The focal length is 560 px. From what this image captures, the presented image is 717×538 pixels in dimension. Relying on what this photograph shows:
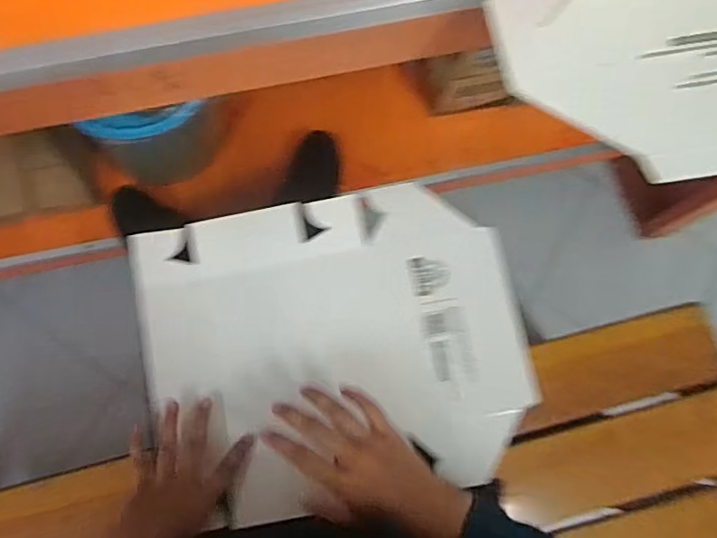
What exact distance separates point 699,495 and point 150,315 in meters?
0.650

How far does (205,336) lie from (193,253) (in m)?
0.083

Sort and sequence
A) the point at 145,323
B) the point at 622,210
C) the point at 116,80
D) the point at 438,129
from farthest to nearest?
the point at 622,210 > the point at 438,129 > the point at 145,323 > the point at 116,80

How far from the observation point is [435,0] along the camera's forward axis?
1.132 feet

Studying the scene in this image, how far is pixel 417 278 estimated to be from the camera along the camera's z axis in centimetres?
55.7

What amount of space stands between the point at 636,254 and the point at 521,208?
0.303 metres

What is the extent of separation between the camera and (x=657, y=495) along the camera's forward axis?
724 mm

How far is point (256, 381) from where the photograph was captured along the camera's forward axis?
535 millimetres

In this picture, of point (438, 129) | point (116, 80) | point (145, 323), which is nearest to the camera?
point (116, 80)

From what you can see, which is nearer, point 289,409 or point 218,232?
point 289,409

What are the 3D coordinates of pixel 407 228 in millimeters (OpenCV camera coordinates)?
(46, -40, 561)

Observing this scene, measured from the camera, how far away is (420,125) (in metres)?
1.090

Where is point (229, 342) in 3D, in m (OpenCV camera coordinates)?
(-0.127, 0.071, 0.541)

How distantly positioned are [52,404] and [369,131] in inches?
32.67

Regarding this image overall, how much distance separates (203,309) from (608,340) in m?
0.471

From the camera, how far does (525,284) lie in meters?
1.216

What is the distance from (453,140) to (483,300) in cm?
58.9

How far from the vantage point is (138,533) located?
0.425 meters

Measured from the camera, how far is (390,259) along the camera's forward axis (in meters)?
0.559

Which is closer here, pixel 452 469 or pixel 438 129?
pixel 452 469

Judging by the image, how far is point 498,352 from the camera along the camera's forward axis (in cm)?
54.5

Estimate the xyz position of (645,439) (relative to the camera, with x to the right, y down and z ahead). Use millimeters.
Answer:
(341, 206, 732)

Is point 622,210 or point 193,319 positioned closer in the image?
point 193,319
